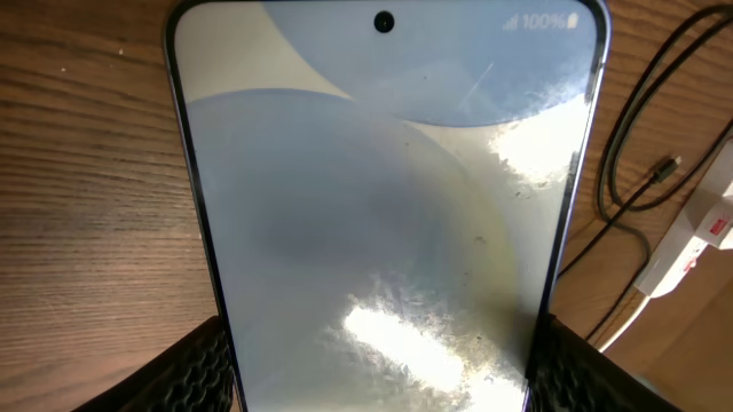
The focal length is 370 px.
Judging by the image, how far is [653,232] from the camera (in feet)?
1.36

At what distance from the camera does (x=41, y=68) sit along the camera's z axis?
0.13 metres

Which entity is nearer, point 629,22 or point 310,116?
point 310,116

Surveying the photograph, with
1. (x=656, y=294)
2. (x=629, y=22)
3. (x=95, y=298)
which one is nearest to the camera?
(x=95, y=298)

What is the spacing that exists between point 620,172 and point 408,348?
315 millimetres

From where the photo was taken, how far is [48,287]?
0.548ft

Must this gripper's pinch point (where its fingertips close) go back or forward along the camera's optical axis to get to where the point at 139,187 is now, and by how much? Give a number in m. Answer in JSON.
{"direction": "forward", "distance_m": 0.066}

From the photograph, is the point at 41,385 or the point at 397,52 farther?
the point at 41,385

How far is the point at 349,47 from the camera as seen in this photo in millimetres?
66

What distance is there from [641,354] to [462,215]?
2.708ft

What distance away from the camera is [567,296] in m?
0.41

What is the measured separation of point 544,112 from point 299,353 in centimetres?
7.5

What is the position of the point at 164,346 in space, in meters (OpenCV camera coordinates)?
(-0.117, 0.080, 0.213)

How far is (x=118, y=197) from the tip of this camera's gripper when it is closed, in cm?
13.0

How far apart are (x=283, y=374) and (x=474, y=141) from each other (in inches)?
2.83

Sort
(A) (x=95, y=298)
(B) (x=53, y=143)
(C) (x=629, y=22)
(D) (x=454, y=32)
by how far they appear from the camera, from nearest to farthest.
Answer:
(D) (x=454, y=32), (B) (x=53, y=143), (A) (x=95, y=298), (C) (x=629, y=22)

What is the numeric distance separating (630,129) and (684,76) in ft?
0.19

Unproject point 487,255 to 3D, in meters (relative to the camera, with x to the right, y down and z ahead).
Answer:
(0.026, 0.011, 0.080)

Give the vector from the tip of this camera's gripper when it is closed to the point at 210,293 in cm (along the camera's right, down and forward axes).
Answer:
(-8.7, 1.5, 11.1)

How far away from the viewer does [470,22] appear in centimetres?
6.3

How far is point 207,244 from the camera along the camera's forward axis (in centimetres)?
7.8

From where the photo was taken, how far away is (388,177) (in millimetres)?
74

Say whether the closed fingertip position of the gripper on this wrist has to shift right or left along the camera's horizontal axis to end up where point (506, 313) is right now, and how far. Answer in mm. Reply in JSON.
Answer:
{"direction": "right", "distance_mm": 33}

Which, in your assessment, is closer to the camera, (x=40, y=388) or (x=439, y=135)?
(x=439, y=135)

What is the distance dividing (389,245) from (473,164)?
0.02m

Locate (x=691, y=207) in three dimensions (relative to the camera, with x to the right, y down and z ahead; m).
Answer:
(0.357, 0.001, 0.406)

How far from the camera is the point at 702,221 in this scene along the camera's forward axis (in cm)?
39.3
